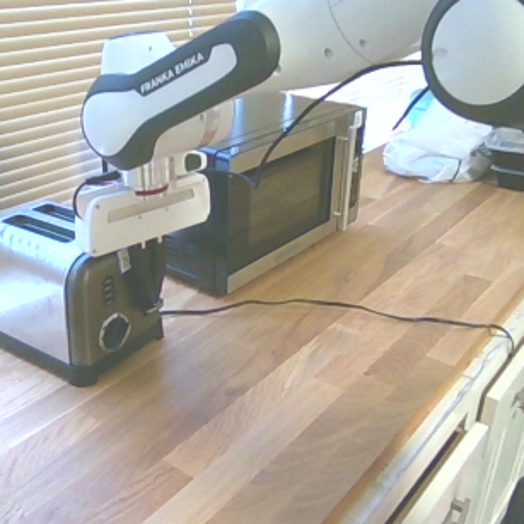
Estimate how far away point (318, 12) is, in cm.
56.2
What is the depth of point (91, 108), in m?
0.703
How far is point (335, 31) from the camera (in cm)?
56.1
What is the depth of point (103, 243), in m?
0.852
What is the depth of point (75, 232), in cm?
85.4
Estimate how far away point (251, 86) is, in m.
0.607
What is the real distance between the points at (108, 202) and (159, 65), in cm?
23.4
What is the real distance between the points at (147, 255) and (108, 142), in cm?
23.9
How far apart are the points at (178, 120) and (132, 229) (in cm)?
24.8
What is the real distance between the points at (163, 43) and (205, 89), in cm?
20.3
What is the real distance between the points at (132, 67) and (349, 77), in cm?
28.5
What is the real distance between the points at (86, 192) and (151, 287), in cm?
17.1
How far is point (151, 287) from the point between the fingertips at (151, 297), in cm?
2.5
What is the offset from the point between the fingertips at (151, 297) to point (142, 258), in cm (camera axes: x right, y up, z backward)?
-0.7, 5.3, 4.6
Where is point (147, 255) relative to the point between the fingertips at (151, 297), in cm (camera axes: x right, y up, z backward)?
-0.1, 5.7, 4.2
